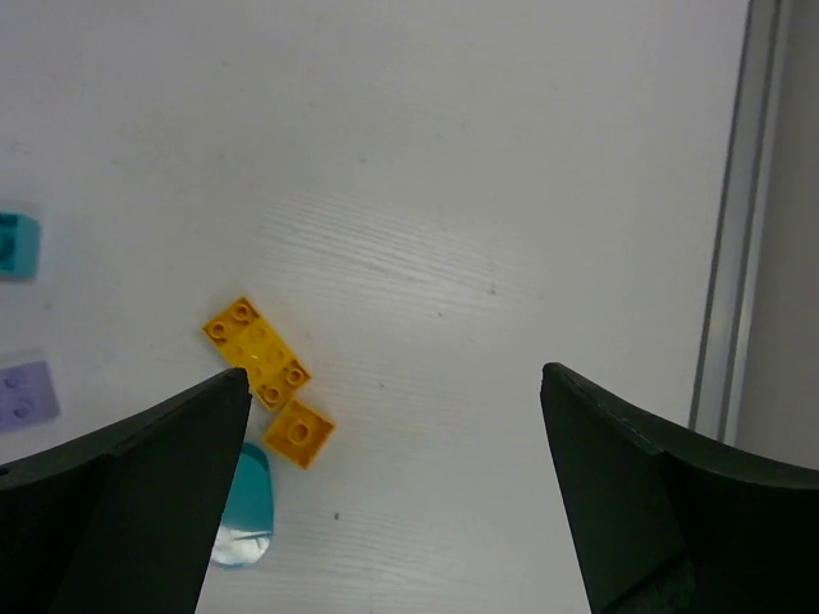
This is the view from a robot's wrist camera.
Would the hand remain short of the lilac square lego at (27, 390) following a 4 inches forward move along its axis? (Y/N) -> N.
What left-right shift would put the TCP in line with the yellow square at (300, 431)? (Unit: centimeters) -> left: 5.9
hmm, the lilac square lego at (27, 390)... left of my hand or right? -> left
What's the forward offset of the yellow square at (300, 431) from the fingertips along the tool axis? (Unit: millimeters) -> 54
